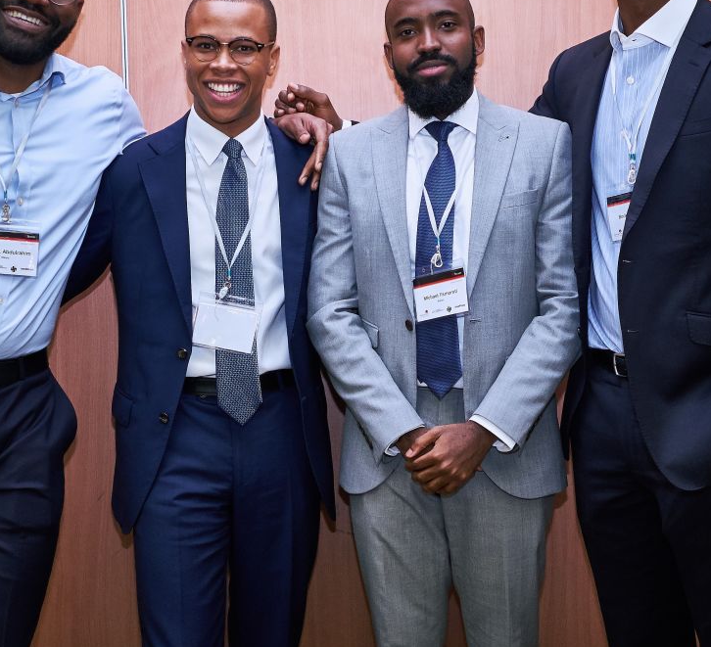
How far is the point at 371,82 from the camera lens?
2.93m

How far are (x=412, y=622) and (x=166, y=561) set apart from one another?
0.59 m

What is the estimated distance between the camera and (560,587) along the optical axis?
2.98m

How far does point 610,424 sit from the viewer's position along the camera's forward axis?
2.10 m

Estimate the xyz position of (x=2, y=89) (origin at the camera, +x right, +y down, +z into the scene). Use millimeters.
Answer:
(-859, -569, 2190)

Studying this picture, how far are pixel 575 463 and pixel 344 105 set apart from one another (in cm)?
137

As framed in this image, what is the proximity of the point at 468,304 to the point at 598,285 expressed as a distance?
1.02 feet

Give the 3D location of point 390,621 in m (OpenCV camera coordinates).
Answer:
(0.08, 0.70, 2.21)

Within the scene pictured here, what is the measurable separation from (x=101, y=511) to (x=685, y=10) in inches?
87.4

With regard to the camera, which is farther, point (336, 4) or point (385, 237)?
point (336, 4)

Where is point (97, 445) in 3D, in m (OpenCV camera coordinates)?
(-0.82, 0.39, 2.94)

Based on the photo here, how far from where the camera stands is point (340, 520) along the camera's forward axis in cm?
299

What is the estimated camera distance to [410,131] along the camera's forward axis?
7.49 feet

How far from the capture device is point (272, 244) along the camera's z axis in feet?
7.28

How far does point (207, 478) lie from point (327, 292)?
0.52 meters

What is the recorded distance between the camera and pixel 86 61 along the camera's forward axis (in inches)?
113

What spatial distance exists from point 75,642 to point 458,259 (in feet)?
5.95

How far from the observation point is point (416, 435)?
6.87 ft

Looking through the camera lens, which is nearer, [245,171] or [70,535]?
[245,171]

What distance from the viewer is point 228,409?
2.12m
